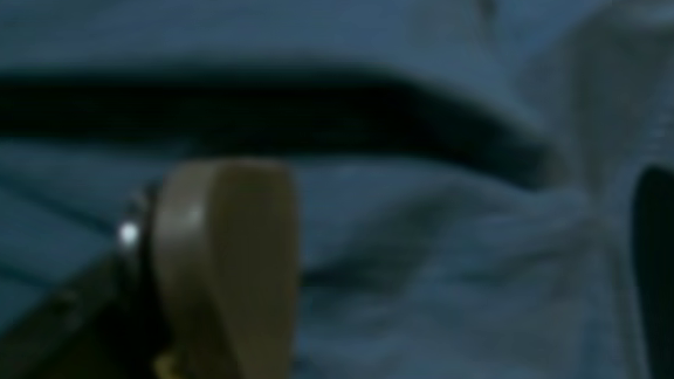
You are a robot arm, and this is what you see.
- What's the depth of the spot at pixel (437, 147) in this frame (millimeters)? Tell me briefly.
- The z-distance from the camera to the spot at pixel (437, 147) is 213 millimeters.
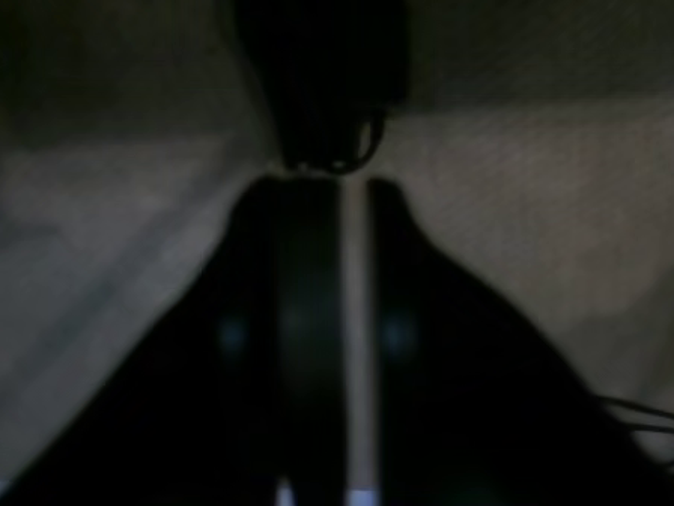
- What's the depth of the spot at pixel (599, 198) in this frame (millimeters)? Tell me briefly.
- The z-distance from the camera to the spot at pixel (599, 198) is 741 millimeters.
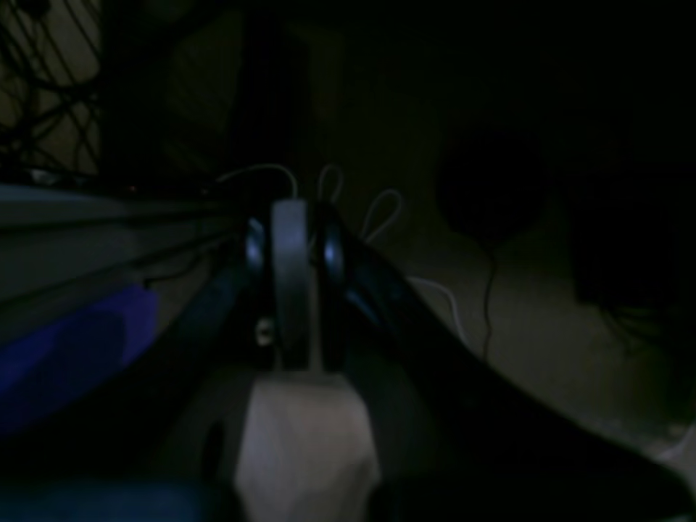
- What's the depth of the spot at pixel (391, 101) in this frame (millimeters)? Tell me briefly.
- The z-distance from the camera to the spot at pixel (391, 101) is 685 millimeters.
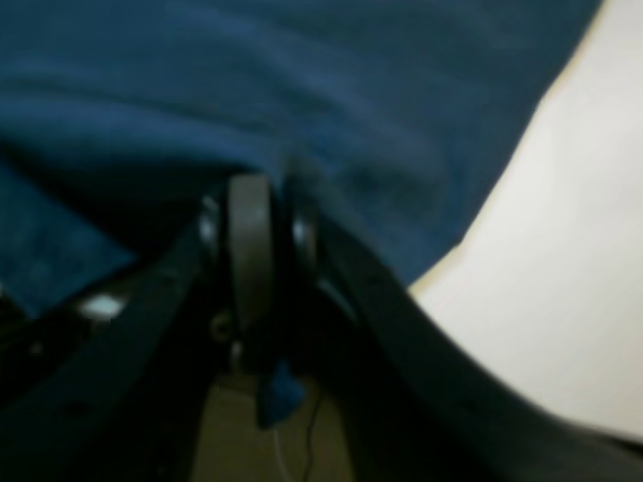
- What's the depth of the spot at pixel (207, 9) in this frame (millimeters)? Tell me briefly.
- The z-distance from the camera to the spot at pixel (207, 9) is 173 millimeters.
